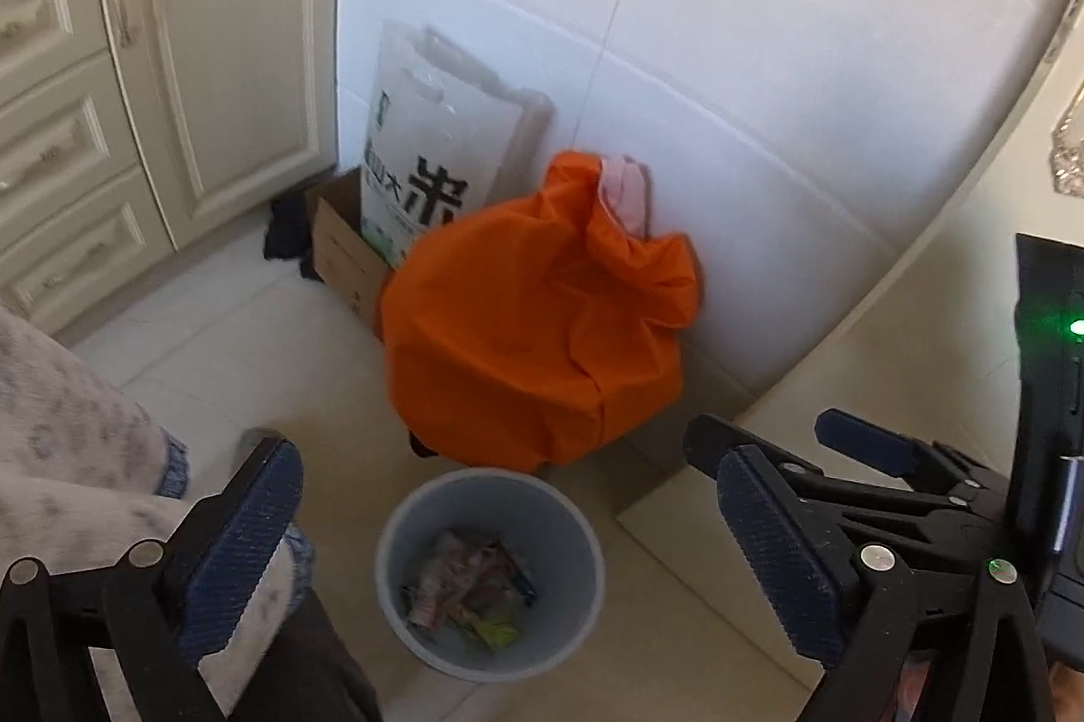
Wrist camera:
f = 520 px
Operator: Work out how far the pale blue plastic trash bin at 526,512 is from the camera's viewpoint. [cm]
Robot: Approx. 59.9 centimeters.
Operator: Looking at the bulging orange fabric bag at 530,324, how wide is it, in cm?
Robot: Approx. 37.0 centimeters.
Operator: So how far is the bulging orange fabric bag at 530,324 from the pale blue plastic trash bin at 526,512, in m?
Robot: Approx. 0.235 meters.
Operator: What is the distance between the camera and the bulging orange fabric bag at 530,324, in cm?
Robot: Approx. 56.9 centimeters.
